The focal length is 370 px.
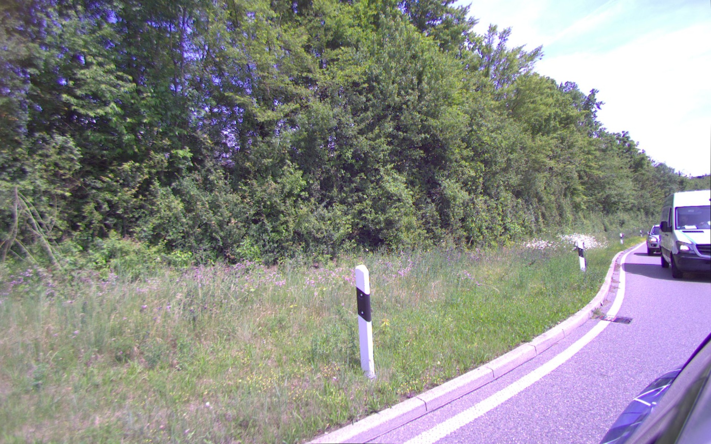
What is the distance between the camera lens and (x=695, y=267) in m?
9.99

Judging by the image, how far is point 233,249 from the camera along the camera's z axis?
34.7 ft

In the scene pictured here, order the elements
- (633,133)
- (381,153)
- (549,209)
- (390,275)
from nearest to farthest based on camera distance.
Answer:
(390,275), (381,153), (549,209), (633,133)

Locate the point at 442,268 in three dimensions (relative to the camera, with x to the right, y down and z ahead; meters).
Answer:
(1.92, 1.02, 7.67)

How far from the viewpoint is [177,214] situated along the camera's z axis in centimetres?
1000

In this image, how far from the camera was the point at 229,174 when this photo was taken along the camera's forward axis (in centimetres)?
1345

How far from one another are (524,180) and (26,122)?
78.6 ft

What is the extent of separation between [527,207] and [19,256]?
24.6 metres

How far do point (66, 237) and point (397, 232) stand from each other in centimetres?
1023

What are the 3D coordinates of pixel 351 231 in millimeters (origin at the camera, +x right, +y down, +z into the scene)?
(14, 475, 13405)

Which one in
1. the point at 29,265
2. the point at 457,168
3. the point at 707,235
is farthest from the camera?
the point at 457,168

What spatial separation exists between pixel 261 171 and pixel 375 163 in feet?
13.6

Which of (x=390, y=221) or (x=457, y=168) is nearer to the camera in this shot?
(x=390, y=221)

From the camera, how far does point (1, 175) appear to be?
8406 mm

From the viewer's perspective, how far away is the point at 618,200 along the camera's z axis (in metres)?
45.8

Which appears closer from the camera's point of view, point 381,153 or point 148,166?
point 148,166

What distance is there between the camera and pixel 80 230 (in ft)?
34.7

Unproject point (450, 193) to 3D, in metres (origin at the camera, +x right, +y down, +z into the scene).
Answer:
(4.23, -0.98, 15.63)

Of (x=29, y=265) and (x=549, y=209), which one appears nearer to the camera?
(x=29, y=265)

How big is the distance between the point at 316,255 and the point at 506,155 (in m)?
11.5

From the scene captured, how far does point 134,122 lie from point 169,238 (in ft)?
10.1

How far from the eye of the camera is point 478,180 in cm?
1783

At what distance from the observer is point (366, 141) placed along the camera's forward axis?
1283cm
